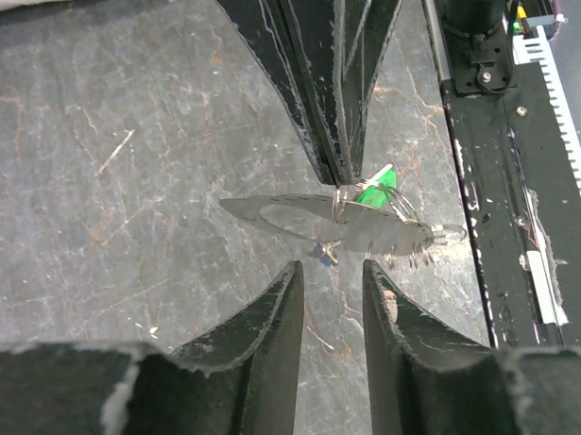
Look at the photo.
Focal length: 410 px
Between pixel [308, 314] and pixel [39, 62], what's closest to the camera? Answer in JSON.
=> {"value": "pixel [308, 314]"}
Let me check the distance from pixel [220, 126] to pixel [300, 15]. (Unit: millimeters) Answer in JSON.
=> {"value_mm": 407}
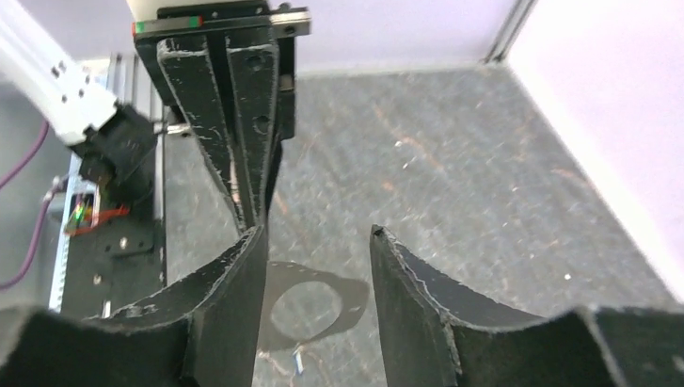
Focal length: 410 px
Between pixel [103, 155] and pixel [527, 21], what's closest to the camera? Answer in JSON.
=> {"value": "pixel [103, 155]"}
Let me check the distance from pixel [186, 153] to pixel [527, 21]. (Unit: millimeters) Answer in JSON.
=> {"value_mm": 732}
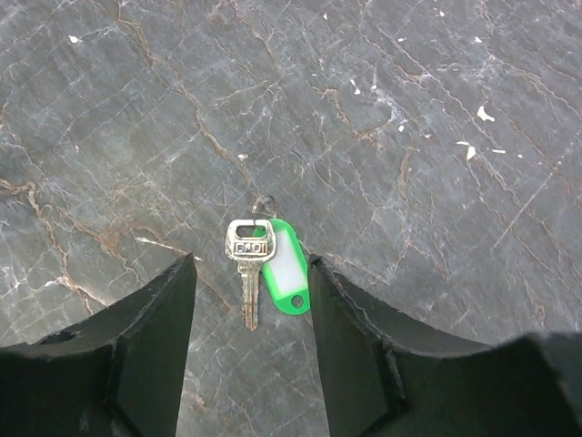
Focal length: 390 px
Between pixel [102, 182] and pixel [341, 323], what's closest to the camera? Answer in JSON.
=> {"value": "pixel [341, 323]"}
Let me check the distance from pixel [492, 25] to pixel [102, 182]. (Unit: millimeters) Answer in JSON.
=> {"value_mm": 240}
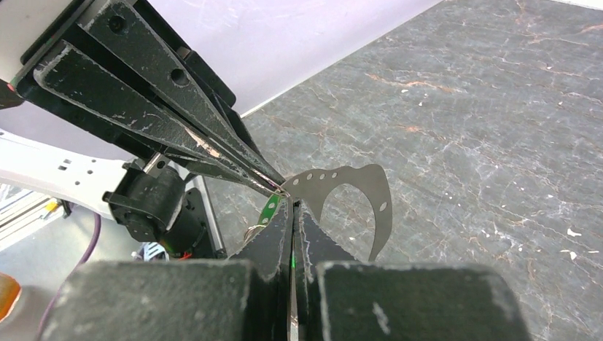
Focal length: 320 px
Between pixel [440, 89] and pixel [199, 147], what's closest to the camera? Answer in JSON.
=> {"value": "pixel [199, 147]"}
Let me check the distance from pixel [199, 147] to pixel [36, 176]. (Unit: millimeters) Answer in JSON.
=> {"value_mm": 321}
